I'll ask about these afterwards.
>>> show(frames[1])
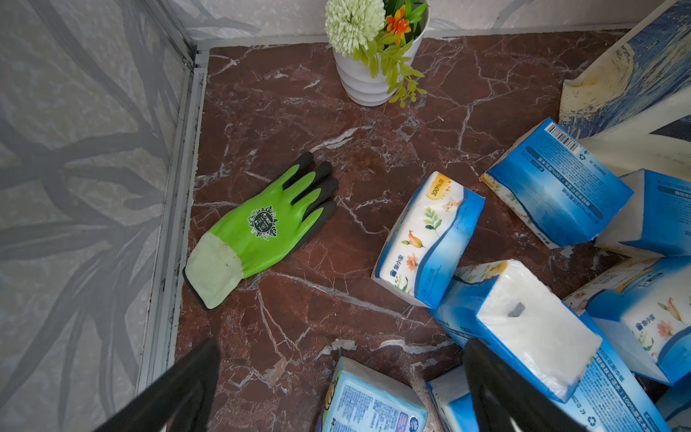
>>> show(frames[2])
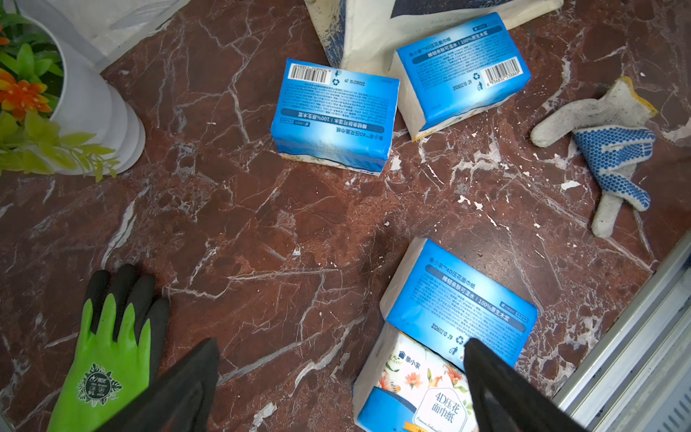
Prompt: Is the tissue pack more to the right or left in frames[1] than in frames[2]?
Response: right

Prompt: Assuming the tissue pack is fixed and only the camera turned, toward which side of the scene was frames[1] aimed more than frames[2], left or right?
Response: left

